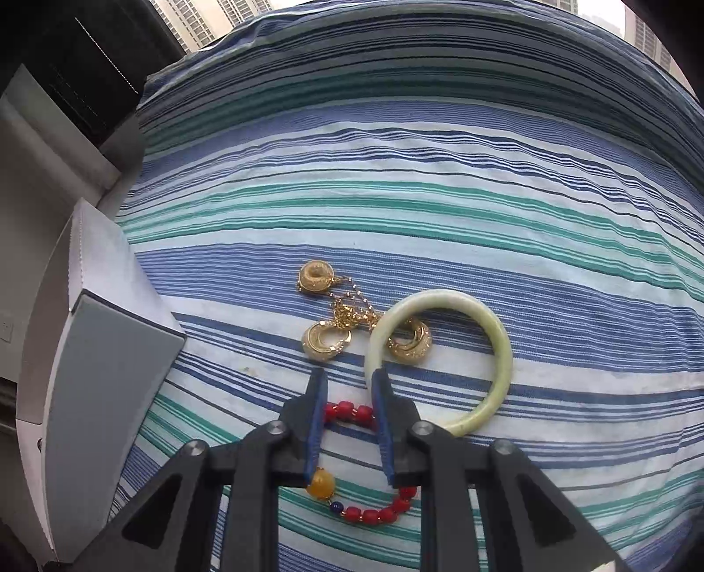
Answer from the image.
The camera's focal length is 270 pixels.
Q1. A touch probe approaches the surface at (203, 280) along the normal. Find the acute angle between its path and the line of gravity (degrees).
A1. 0

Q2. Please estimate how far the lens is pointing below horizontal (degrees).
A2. 62

